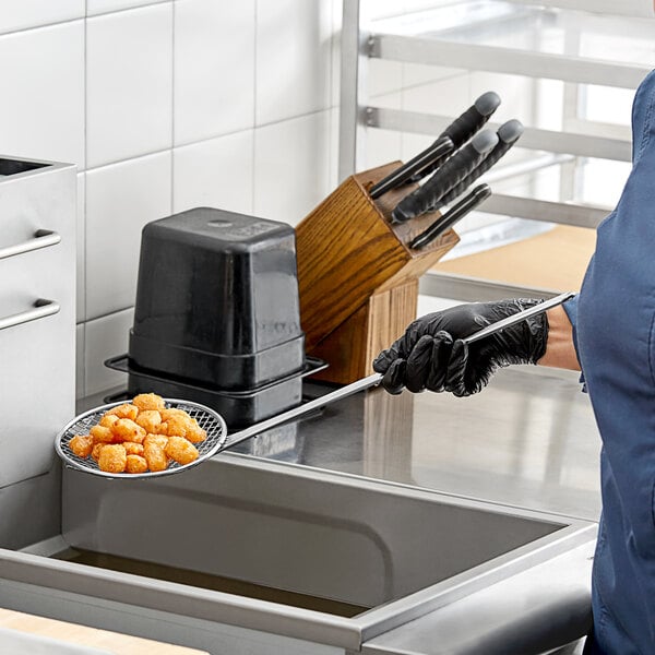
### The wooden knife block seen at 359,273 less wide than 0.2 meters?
yes

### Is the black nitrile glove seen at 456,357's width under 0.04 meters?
no

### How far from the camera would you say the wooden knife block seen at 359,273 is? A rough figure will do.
2.7 meters from the camera.

